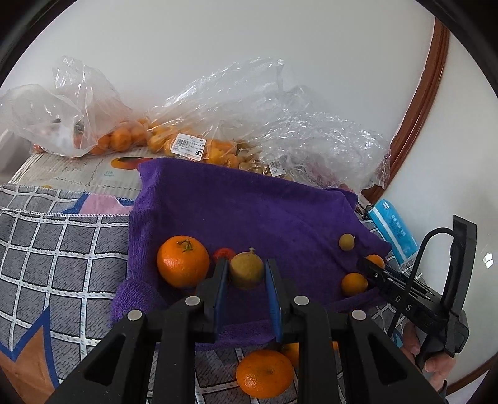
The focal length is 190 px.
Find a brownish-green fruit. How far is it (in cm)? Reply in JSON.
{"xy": [246, 265], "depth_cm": 10.8}
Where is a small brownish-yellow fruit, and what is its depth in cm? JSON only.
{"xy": [346, 241], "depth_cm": 26.4}
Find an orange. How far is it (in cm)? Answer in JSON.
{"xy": [265, 373], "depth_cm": 9.5}
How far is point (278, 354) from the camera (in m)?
0.11
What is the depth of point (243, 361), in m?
0.11
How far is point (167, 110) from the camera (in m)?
0.27
